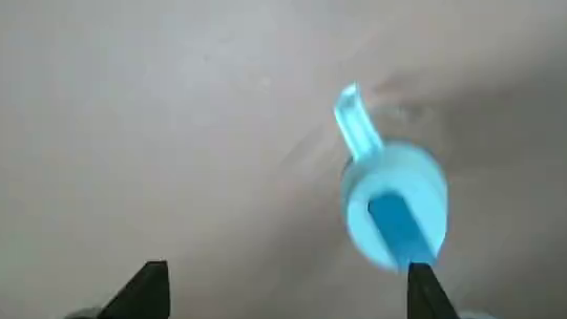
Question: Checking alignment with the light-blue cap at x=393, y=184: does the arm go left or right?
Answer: Right

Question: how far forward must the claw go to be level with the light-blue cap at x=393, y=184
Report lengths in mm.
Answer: 96 millimetres

